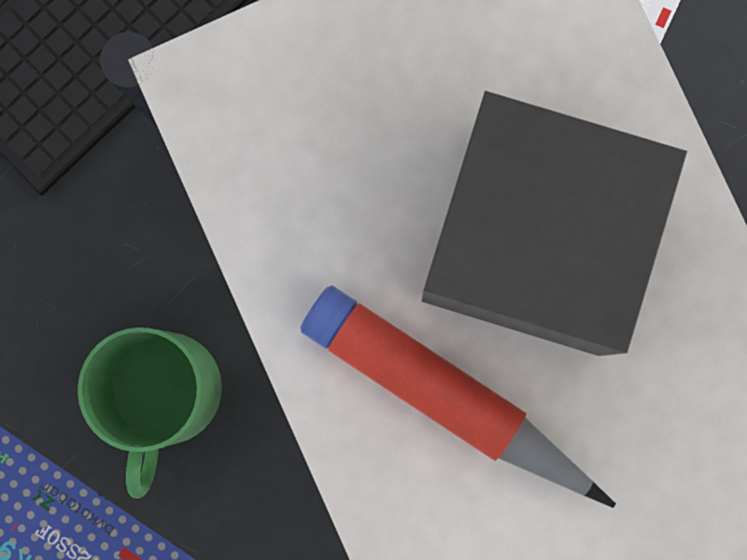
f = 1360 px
Query: Checking: how far is the mug @ column 147, row 395 from my camera right now (centimetres)?
Result: Approx. 105.0 centimetres.
Query: The marker @ column 440, row 390 from the surface at column 67, row 264, distance (centimetres)?
Result: Approx. 69.6 centimetres.
Query: Find the distance between the marker @ column 440, row 390 and the camera. [centimetres]
Result: Approx. 41.9 centimetres.
Query: Work out how far the mug @ column 147, row 395 is from the cube @ column 554, row 226. [centimetres]
Result: Approx. 71.4 centimetres.
Query: Please compute the straight-line distance between the surface at column 573, row 253 and the surface at column 178, row 372. [centimetres]
Result: Approx. 70.6 centimetres.
Query: does the surface at column 82, row 493 sit closer to the lens than the cube @ column 554, row 226 does
(Y/N)
Result: N.
